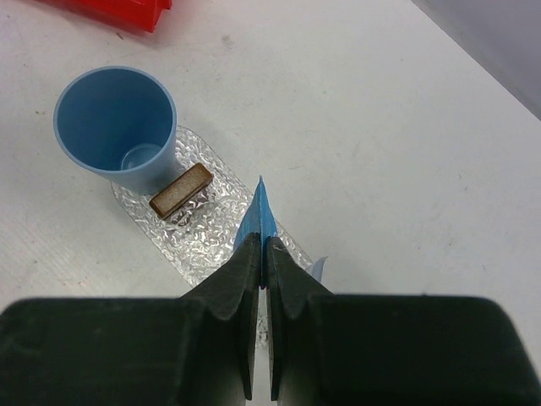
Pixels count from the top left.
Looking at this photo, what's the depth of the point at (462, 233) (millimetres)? 422 millimetres
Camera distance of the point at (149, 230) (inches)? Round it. 14 inches
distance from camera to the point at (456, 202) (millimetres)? 430 millimetres
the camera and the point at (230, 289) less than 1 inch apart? no
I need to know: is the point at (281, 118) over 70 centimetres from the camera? no
